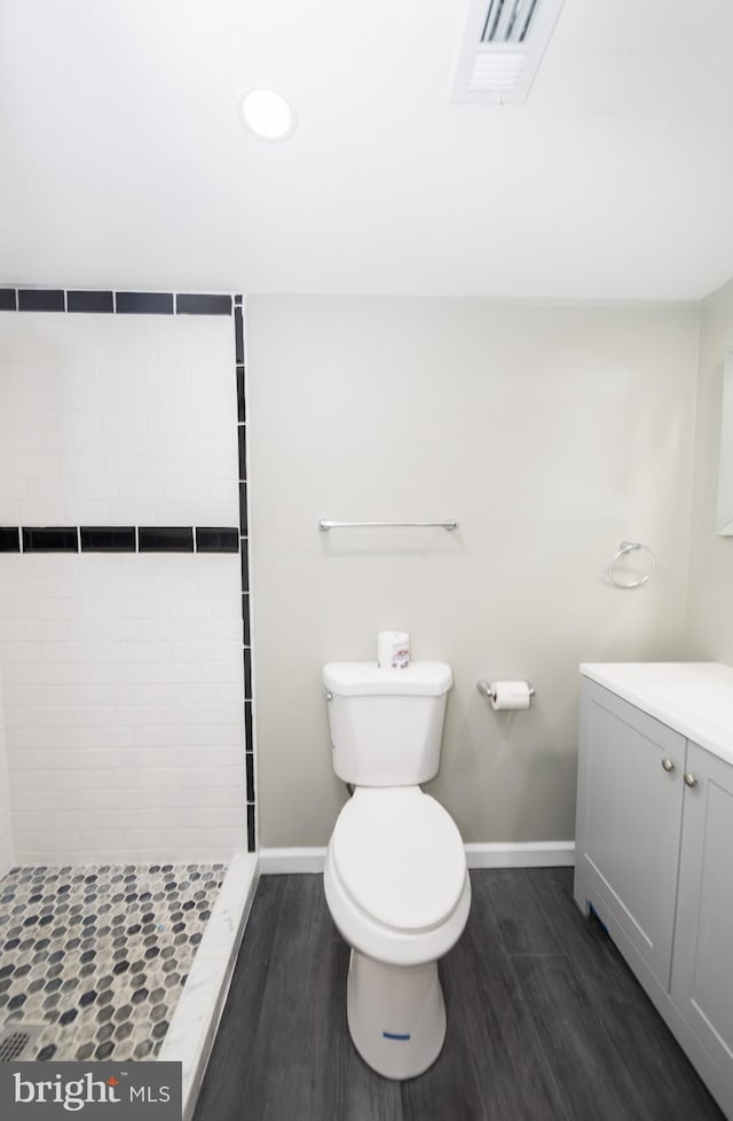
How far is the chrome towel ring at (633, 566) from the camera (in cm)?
168.5
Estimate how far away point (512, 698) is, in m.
1.59
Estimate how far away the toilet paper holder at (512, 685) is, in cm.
164.7
